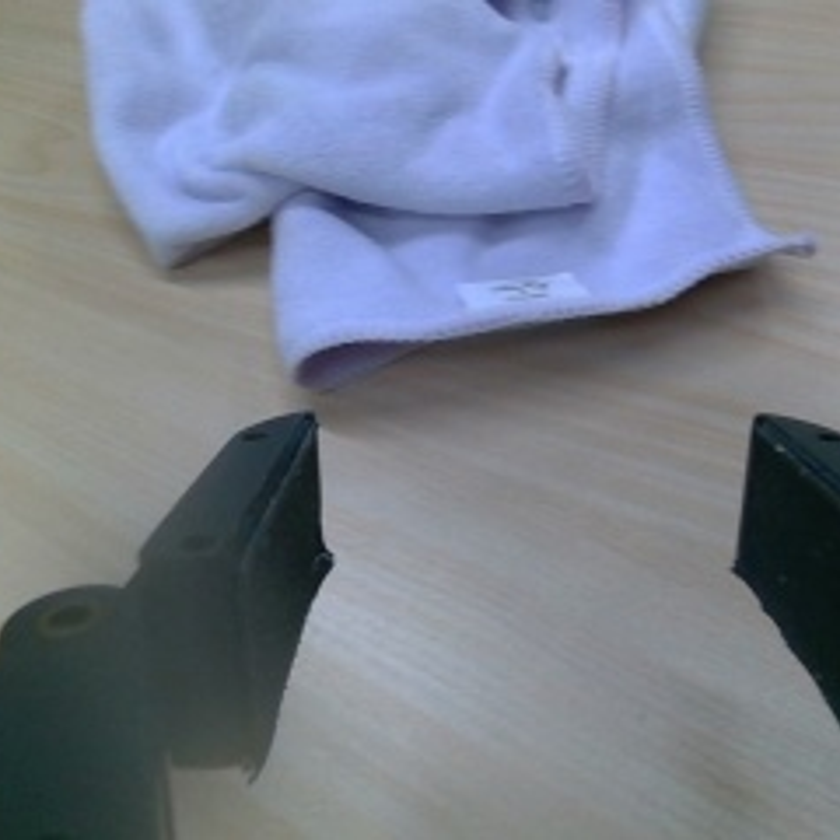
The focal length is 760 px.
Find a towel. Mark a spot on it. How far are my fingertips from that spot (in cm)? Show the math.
Where the fingertips would meet: pixel (524, 463), depth: about 11.2 cm
Towel: pixel (467, 145), depth: about 23.9 cm
Ahead = object depth - fingertip depth = 23.9 - 11.2 = 12.7 cm
Right of the fingertips: about -0.8 cm
Down from the fingertips: about -9.3 cm
Distance = sqrt(ahead^2 + right^2 + down^2) = sqrt(12.7^2 + (-0.8)^2 + (-9.3)^2) = 15.8 cm
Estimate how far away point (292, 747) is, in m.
0.150
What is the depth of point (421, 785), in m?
0.141
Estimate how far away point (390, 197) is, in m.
0.236
